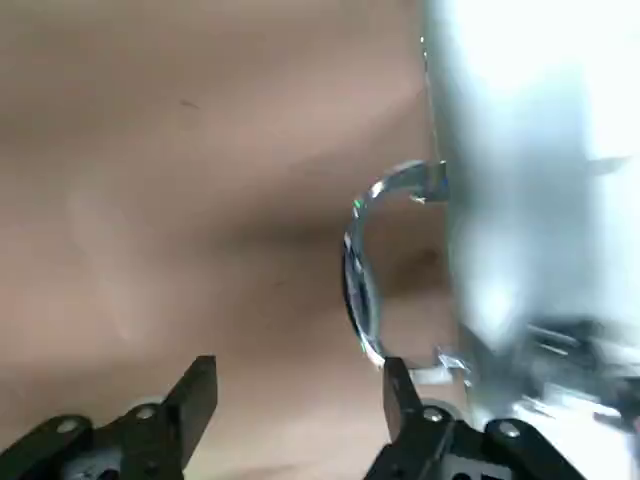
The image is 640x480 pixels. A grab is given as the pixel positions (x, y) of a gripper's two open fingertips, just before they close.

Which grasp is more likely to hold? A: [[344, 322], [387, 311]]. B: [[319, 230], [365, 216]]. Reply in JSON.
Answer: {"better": "A", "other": "misses"}

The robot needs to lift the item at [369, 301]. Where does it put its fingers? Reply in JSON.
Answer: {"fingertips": [[335, 295], [382, 284]]}

